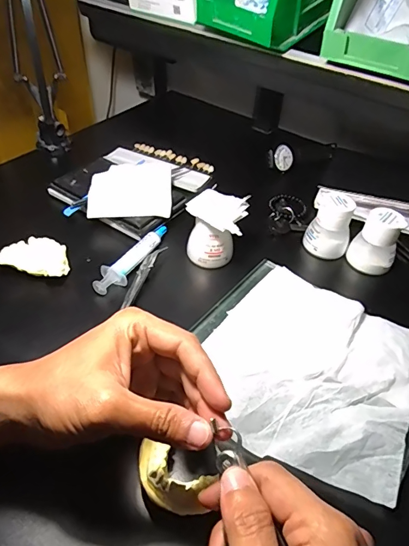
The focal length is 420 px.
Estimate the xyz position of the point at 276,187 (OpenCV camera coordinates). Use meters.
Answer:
(0.105, -0.124, 0.605)

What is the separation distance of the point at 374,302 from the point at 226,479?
345mm

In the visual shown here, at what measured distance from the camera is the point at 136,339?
0.854ft

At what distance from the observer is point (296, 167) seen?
613 mm

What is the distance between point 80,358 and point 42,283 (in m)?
0.198

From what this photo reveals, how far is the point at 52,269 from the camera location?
1.337 ft

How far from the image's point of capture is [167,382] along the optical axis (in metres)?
0.290

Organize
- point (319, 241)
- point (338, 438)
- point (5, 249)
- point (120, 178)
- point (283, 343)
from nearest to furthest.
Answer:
point (338, 438)
point (283, 343)
point (5, 249)
point (319, 241)
point (120, 178)

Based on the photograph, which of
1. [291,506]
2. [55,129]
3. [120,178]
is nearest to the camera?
[291,506]

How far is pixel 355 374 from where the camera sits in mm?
344

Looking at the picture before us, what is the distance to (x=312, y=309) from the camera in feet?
1.315

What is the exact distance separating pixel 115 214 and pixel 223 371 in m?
0.237

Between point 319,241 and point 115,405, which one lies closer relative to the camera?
point 115,405

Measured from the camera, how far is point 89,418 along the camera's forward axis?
224mm

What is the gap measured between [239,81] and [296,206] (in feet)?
0.949

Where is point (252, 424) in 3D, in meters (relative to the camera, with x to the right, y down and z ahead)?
(0.037, 0.116, 0.321)

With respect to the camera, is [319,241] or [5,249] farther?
[319,241]

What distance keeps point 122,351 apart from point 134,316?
24 mm

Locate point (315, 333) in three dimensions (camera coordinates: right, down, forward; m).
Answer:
(0.101, 0.055, 0.378)

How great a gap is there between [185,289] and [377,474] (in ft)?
0.853

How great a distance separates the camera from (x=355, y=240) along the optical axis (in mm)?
478

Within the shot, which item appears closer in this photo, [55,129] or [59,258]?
[59,258]

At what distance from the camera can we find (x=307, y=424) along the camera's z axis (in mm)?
319
